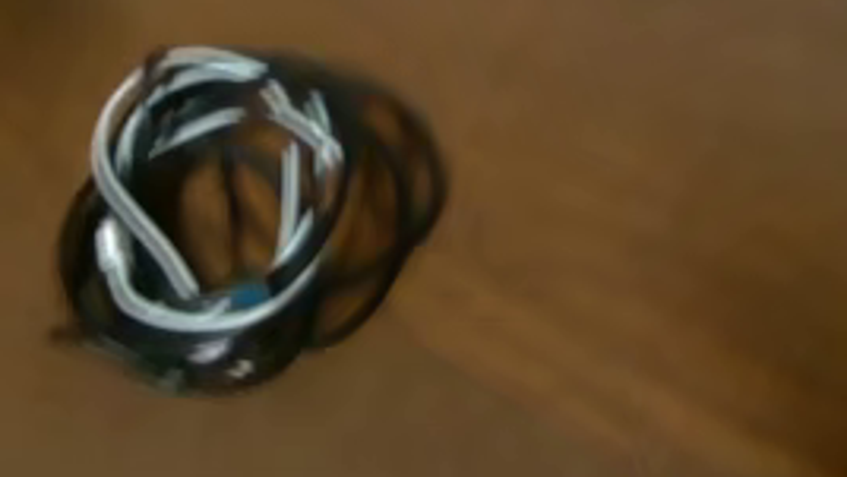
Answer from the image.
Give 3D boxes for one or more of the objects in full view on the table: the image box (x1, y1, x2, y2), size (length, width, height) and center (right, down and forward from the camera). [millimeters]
black and white cable: [60, 47, 446, 392]; [140, 134, 43]; [-65, -15, 397] mm

